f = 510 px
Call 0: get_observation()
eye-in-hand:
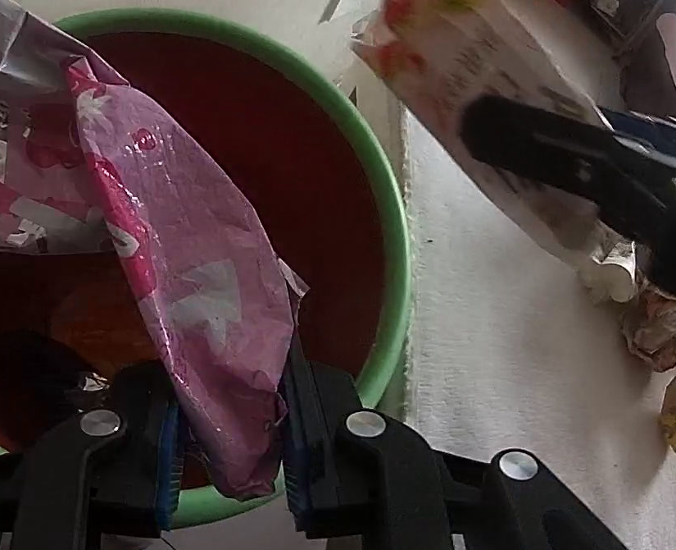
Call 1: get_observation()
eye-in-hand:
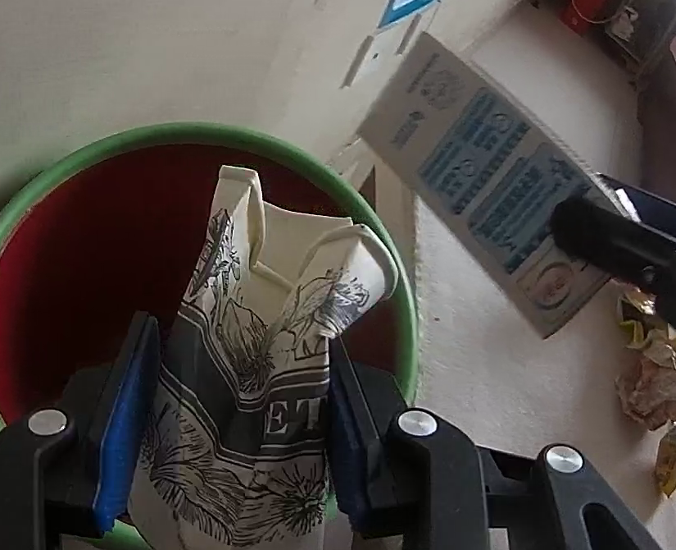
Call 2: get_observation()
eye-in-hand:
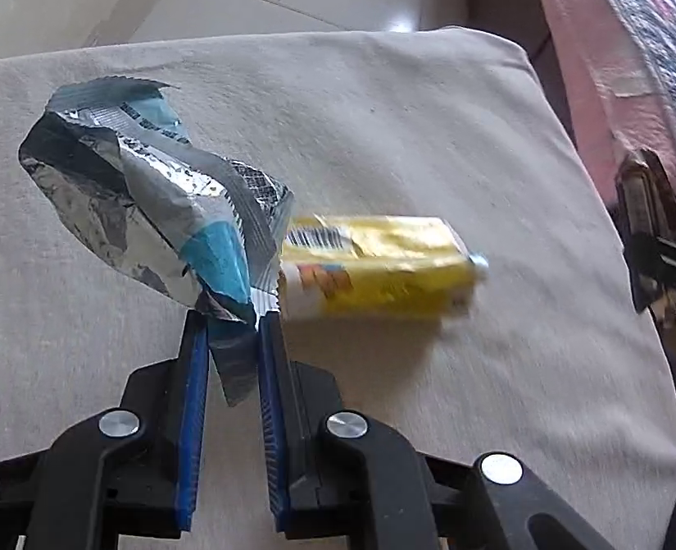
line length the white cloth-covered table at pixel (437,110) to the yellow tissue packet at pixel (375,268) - 19 cm.
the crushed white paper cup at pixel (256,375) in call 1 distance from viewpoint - 10 cm.
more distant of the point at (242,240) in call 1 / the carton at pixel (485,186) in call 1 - The carton at pixel (485,186) in call 1.
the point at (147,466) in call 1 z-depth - 9 cm.
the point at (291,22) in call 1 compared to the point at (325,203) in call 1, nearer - The point at (325,203) in call 1.
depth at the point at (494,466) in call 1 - 8 cm.
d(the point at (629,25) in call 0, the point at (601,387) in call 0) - 241 cm.
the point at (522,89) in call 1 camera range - 151 cm.
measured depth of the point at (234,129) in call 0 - 28 cm.
